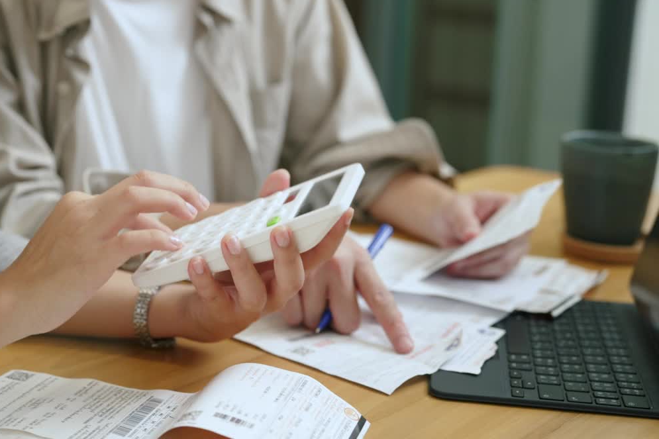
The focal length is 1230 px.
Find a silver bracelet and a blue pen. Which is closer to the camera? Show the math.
Silver bracelet: pixel (144, 321), depth ≈ 95.5 cm
Blue pen: pixel (371, 251), depth ≈ 108.5 cm
Depths: 95.5 < 108.5
Closer to the camera: silver bracelet
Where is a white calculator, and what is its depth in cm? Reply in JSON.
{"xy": [258, 225], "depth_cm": 84.7}
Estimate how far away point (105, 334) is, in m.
0.969
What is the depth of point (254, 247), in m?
0.833
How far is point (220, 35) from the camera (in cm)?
127.9
